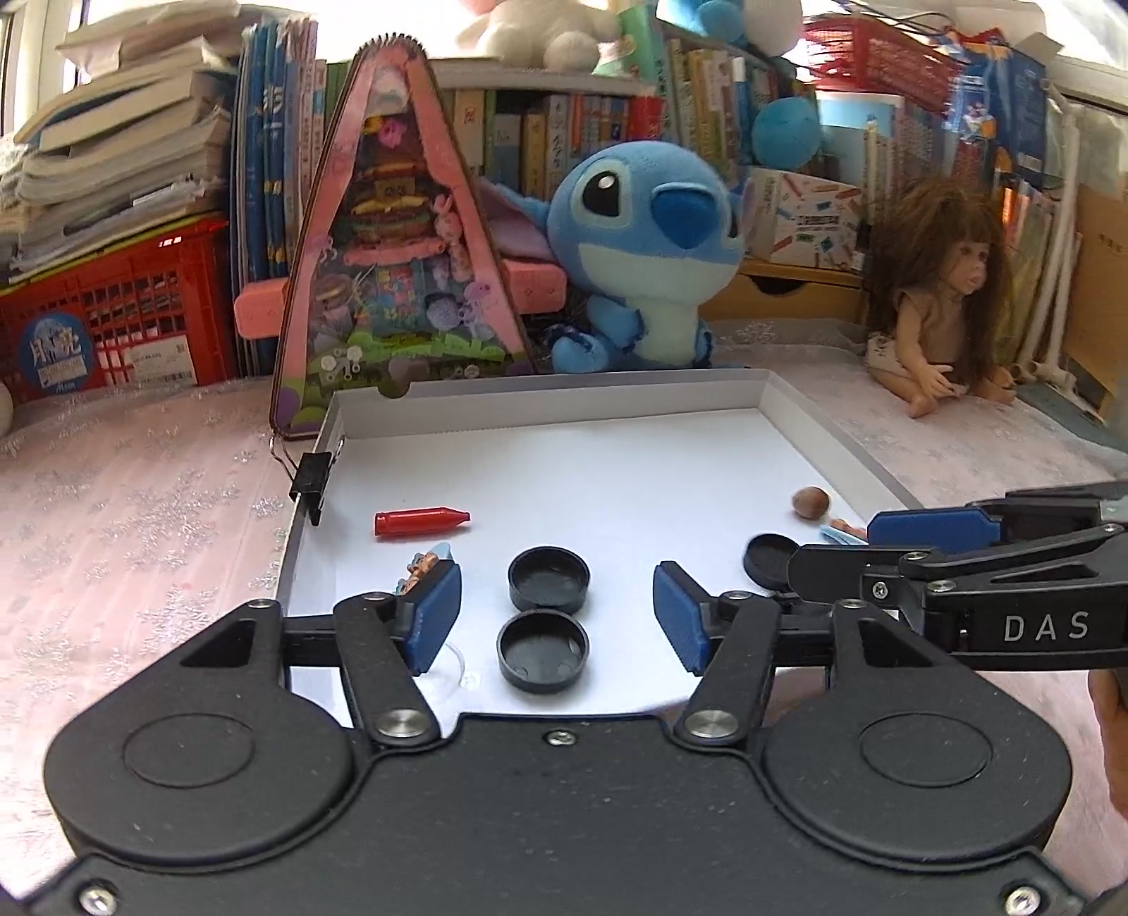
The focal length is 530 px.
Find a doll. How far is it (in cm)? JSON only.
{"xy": [938, 256], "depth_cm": 38.0}
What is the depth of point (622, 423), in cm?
34.1
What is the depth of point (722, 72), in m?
0.408
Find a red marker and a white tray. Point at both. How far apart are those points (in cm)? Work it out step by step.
Red marker: at (409, 523), depth ≈ 23.4 cm
White tray: at (632, 472), depth ≈ 29.7 cm
Difference across the image ≈ 11.2 cm
Depth difference = 29.7 − 23.4 = 6.3 cm
Total distance = √(difference across the image² + depth difference²) = √(11.2² + 6.3²) = 12.9 cm
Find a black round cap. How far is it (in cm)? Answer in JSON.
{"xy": [542, 647], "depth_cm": 18.6}
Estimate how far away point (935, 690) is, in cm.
5.4
